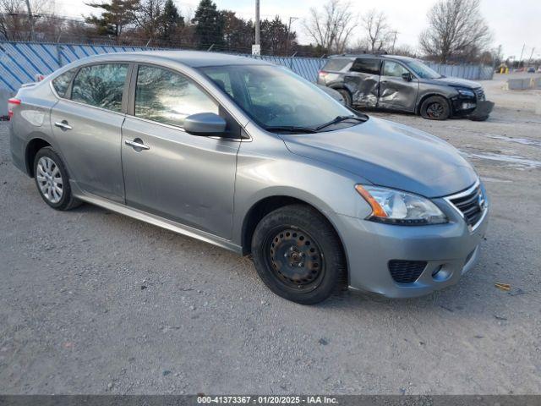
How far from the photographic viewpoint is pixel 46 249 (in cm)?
382

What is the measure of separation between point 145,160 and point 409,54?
2629 inches

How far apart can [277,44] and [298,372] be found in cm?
5654

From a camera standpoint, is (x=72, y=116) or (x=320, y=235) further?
(x=72, y=116)

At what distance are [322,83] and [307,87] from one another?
10.4 meters

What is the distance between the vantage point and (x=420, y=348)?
271 centimetres

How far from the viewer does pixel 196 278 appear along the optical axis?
3445 mm

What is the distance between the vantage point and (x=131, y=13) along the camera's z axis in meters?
41.3

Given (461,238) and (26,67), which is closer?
(461,238)

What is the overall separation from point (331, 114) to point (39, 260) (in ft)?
9.20

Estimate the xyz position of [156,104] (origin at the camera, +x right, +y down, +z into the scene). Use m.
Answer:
(-0.95, -0.82, 3.64)

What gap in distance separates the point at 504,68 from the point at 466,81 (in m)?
75.3

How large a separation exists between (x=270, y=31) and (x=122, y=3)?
2027 centimetres

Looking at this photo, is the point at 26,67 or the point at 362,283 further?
the point at 26,67

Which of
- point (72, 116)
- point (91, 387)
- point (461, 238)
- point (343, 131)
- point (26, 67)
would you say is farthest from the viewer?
point (26, 67)

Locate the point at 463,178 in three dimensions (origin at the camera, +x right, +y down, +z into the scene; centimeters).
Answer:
(139, -18, 313)

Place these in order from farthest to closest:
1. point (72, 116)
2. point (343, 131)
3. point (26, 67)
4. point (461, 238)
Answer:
point (26, 67) → point (72, 116) → point (343, 131) → point (461, 238)

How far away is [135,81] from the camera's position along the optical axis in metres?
3.79

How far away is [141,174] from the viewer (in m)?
3.65

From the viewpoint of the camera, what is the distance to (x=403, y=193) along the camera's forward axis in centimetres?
272

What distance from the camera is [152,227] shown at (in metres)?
4.34

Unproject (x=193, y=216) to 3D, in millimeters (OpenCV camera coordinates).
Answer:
(-613, 104, 3459)

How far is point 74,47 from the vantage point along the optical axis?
14.5 meters
